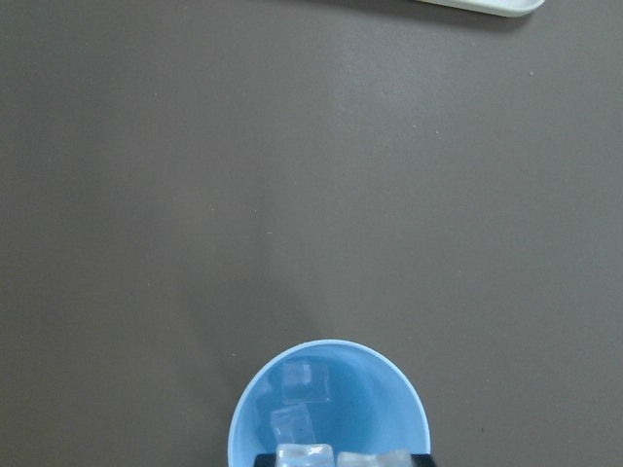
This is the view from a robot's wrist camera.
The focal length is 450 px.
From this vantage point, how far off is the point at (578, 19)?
335 mm
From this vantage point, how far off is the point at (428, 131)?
296 mm
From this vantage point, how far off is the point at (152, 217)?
256 mm
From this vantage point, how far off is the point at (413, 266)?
275 mm
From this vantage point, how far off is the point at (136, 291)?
247 mm
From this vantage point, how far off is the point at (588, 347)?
282 mm
